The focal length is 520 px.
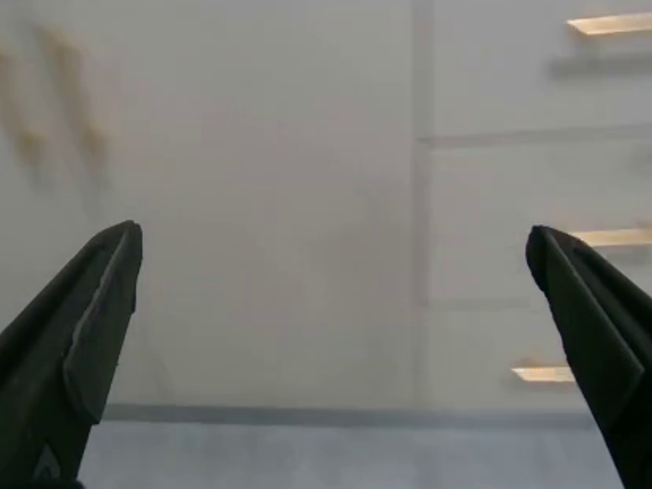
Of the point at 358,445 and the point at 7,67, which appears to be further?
the point at 358,445

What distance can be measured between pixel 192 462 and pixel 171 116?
580 mm

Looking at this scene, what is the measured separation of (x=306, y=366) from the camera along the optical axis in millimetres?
818

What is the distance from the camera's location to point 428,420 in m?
0.866

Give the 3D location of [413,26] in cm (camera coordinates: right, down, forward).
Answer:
(8.5, -21.0, 50.0)

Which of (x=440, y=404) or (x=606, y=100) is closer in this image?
(x=606, y=100)

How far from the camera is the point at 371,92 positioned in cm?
54.0

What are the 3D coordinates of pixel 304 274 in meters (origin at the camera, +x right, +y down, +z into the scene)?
(-0.028, 0.041, 0.695)

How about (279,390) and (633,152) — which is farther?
(279,390)

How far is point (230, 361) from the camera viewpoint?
825mm

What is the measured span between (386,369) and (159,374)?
38.2 centimetres

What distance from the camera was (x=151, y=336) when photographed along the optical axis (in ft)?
2.616

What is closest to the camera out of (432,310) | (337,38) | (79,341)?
(79,341)

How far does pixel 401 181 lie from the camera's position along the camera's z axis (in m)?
0.600

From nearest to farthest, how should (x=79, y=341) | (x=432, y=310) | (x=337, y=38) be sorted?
(x=79, y=341) < (x=337, y=38) < (x=432, y=310)

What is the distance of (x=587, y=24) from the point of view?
1.608 ft

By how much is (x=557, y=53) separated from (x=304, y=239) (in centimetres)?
34.4

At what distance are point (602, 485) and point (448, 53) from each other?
0.663 metres

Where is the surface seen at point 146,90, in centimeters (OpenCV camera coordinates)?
(-19.5, -16.7, 55.3)

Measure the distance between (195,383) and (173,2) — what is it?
0.605 m

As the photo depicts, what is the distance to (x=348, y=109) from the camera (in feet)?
1.815

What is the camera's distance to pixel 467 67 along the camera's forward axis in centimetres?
52.1

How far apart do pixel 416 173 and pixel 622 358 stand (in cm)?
51.8
